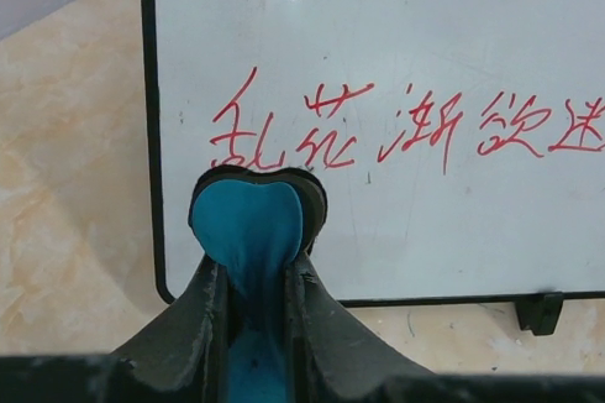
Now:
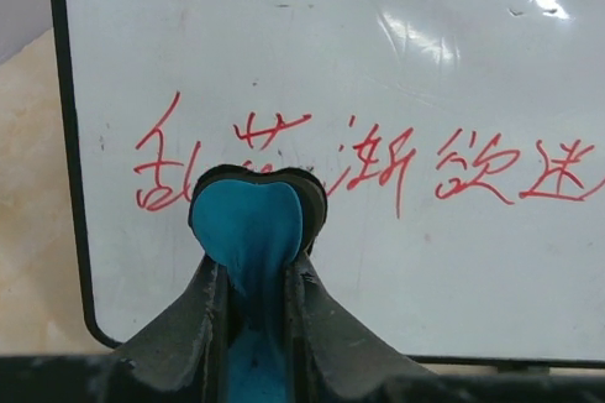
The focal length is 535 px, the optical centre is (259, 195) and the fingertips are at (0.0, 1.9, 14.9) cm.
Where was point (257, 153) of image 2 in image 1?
[324, 121]
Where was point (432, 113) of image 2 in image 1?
[479, 79]
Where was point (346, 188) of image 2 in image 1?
[401, 149]
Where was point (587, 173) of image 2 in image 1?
out of view
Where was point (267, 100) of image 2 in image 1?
[335, 72]
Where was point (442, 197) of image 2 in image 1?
[483, 153]
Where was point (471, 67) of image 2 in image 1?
[513, 37]
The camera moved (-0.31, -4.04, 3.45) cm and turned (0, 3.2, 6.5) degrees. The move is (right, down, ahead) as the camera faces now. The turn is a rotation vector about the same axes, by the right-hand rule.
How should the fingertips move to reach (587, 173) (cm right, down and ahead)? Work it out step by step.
Match in image 1: out of view, so can't triangulate
Depth by eye ≈ 23.7 cm
Right of the camera ≈ 14.7 cm
Down from the camera ≈ -1.0 cm
From the fingertips = (right, down, depth) − fingertips = (14.7, -1.0, 23.7) − (0.0, 1.9, 14.9) = (14.7, -2.9, 8.8) cm
Would closing now pinch that exact spot? no
